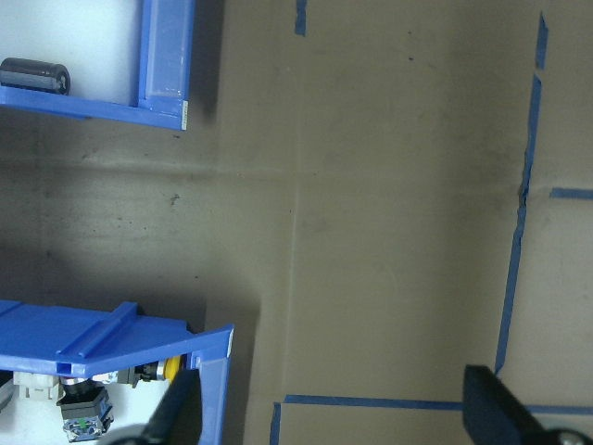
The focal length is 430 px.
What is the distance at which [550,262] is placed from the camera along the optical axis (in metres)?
0.450

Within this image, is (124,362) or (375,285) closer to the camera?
(124,362)

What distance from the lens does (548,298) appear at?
456 millimetres

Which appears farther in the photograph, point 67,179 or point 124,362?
point 67,179

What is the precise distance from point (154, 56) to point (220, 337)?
24.8 cm

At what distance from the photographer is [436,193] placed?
43.6 centimetres

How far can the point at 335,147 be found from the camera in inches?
16.78

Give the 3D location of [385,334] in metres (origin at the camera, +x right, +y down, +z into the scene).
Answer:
(0.091, 0.120, 0.456)

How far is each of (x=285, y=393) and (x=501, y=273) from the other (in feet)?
0.863

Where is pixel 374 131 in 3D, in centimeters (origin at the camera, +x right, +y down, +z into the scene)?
(7.4, -9.0, 42.5)

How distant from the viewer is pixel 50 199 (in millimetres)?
426

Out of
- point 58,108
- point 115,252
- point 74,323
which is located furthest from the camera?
point 115,252

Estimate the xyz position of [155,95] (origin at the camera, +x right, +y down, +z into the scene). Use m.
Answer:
(-0.120, -0.104, 0.354)

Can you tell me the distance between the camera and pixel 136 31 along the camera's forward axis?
0.395 m

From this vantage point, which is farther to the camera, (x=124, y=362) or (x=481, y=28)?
(x=481, y=28)

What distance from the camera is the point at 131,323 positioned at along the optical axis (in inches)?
16.33

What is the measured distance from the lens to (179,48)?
14.07 inches

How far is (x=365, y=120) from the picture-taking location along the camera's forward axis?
42.3 centimetres

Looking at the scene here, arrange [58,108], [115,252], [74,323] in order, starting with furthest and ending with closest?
1. [115,252]
2. [74,323]
3. [58,108]

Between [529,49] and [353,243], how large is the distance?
256 millimetres

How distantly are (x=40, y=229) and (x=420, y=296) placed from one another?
39.5 cm

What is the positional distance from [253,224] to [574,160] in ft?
1.095

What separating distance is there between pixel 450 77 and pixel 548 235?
194 mm
